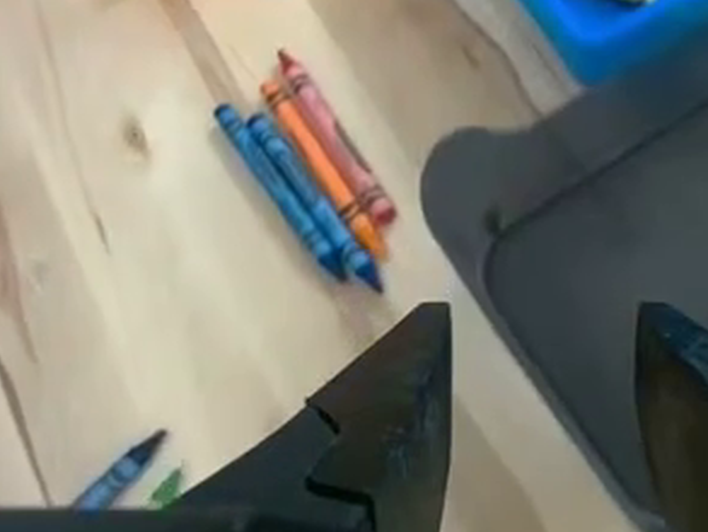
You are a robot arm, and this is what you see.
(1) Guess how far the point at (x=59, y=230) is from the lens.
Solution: 33.7 cm
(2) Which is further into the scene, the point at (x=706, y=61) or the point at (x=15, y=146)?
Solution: the point at (x=15, y=146)
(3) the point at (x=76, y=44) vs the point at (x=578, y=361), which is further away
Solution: the point at (x=76, y=44)
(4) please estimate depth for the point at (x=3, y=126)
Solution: 35.9 cm
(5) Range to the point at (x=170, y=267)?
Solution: 32.1 cm
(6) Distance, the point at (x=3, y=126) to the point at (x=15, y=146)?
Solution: 1.2 cm
